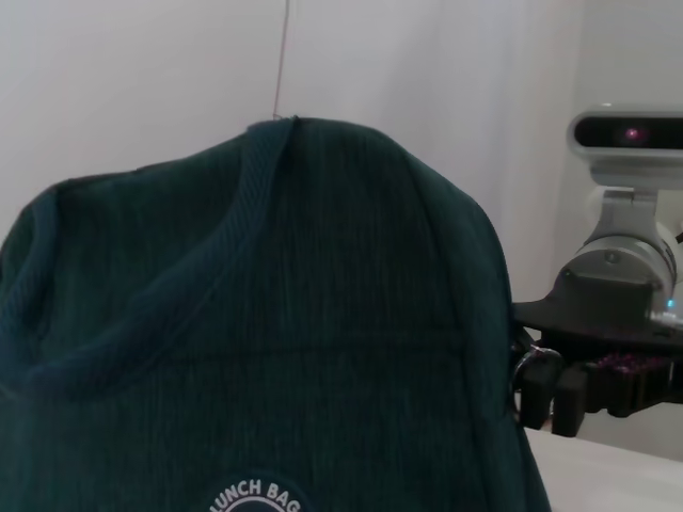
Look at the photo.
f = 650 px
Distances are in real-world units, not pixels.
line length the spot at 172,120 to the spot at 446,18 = 60.9 centimetres
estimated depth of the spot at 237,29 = 68.3 centimetres
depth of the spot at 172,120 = 62.6 centimetres
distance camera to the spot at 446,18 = 106.3 centimetres
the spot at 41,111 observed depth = 52.0 centimetres
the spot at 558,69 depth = 157.4 centimetres
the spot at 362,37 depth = 87.1 centimetres
